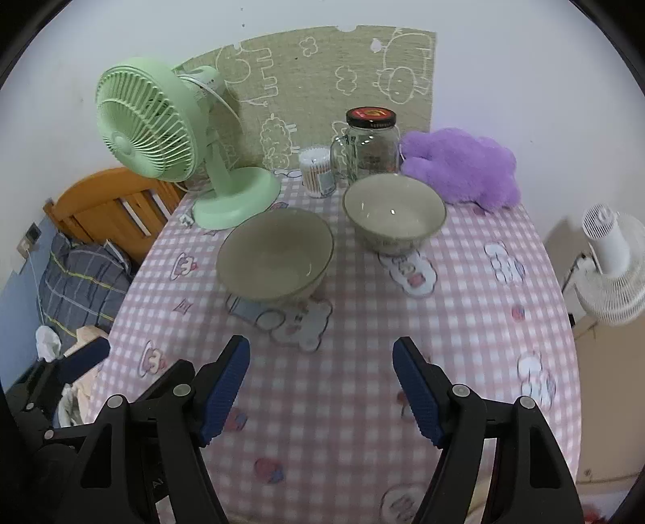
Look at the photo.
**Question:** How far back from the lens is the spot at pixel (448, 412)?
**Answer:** ~0.064 m

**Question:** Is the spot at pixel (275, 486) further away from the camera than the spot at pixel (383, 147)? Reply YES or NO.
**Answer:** NO

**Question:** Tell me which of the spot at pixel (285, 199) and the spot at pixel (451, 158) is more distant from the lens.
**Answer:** the spot at pixel (285, 199)

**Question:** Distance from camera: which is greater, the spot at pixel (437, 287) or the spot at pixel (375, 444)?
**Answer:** the spot at pixel (437, 287)

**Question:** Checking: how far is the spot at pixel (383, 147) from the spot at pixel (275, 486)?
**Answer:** ~0.429 m

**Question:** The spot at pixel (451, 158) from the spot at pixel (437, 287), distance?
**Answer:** ~0.214 m

